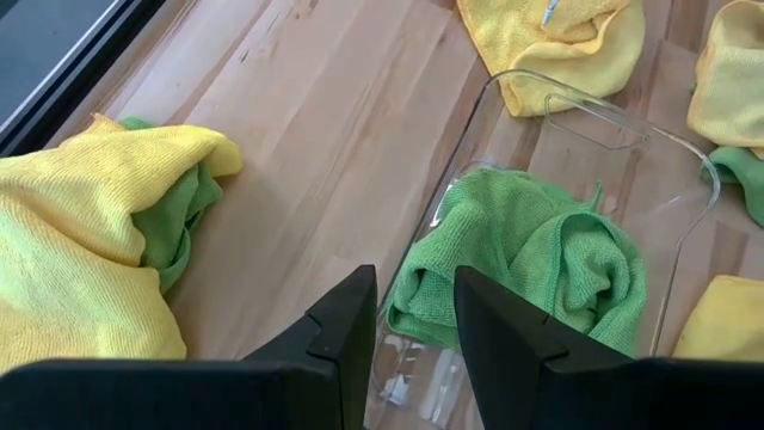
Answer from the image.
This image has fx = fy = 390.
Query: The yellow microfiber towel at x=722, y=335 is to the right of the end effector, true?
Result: yes
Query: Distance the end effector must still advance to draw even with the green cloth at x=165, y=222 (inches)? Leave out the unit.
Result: 6.1
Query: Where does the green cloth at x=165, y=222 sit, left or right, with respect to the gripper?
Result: left
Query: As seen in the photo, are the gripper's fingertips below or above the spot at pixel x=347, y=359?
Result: above
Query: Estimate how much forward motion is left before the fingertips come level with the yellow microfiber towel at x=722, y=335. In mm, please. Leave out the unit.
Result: 161
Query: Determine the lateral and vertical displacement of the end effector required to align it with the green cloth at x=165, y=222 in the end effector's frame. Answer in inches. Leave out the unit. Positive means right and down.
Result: [-6.5, 1.6]
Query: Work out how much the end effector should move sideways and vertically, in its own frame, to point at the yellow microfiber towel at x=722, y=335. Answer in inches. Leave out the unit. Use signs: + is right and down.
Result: [10.2, 5.4]
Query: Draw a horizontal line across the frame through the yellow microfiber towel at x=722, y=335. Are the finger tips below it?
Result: no
